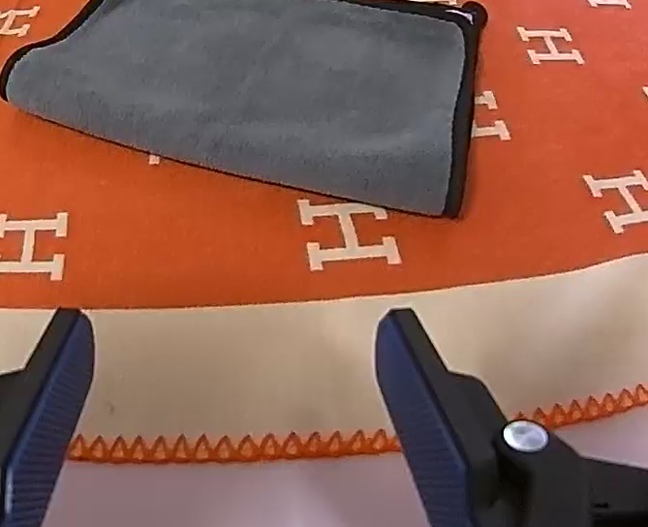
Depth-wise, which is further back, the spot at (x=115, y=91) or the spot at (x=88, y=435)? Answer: spot at (x=115, y=91)
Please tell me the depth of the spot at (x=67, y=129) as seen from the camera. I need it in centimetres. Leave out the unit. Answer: 34.8
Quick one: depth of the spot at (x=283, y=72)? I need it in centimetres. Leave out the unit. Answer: 36.7
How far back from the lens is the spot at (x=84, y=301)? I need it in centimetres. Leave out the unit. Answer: 28.3
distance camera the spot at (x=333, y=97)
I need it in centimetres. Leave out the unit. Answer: 35.2
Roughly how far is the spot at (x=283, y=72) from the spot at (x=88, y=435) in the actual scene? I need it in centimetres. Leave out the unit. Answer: 24.9
